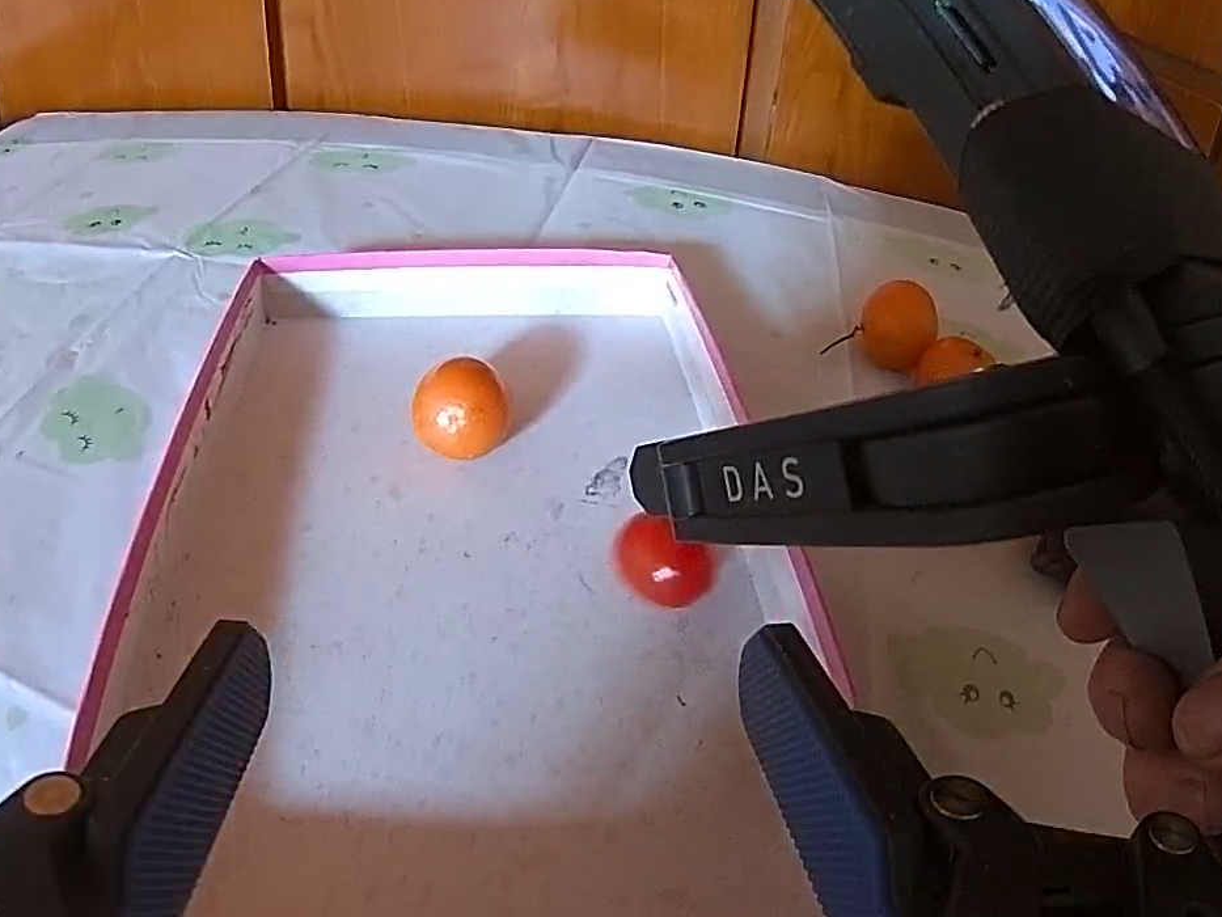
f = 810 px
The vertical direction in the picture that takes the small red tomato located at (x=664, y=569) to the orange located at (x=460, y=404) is up.
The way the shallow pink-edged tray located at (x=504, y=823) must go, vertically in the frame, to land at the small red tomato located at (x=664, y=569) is up.
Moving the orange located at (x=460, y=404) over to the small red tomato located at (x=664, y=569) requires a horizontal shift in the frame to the right.
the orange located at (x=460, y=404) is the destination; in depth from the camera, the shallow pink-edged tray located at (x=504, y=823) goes farther
